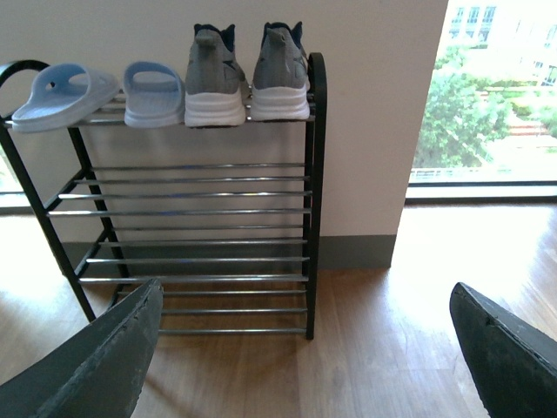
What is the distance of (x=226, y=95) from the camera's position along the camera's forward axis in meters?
0.52

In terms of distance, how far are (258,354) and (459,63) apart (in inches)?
39.99

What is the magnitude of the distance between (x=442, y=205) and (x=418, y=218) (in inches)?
5.69

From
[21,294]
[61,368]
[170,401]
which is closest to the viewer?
[61,368]

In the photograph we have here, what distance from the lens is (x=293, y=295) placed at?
35.33 inches

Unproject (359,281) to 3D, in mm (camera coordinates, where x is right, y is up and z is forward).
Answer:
(222, -190, 958)

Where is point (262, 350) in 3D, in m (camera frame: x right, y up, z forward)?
(-0.036, -0.309, 0.777)

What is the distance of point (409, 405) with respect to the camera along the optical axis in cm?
66.7

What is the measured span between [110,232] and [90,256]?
0.08 m

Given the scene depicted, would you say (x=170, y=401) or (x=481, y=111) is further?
(x=481, y=111)

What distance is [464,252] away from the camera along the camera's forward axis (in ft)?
3.51

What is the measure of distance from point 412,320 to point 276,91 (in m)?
0.65

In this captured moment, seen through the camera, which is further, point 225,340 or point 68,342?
point 225,340

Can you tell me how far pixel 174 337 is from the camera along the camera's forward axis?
806 mm

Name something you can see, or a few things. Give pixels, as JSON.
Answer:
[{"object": "shoe rack", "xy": [309, 201]}]

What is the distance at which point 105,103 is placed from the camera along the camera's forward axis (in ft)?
1.74

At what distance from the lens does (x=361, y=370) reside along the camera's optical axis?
734 millimetres

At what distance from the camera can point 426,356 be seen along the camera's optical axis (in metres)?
0.76
